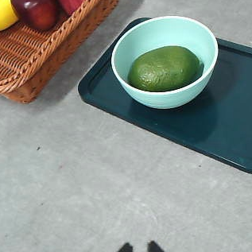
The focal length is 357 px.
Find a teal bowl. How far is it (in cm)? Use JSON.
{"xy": [203, 47], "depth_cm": 41.5}
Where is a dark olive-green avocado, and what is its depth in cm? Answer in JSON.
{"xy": [164, 68], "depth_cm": 39.9}
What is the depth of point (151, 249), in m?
0.116
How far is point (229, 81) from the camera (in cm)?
44.1
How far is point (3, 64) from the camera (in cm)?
51.2
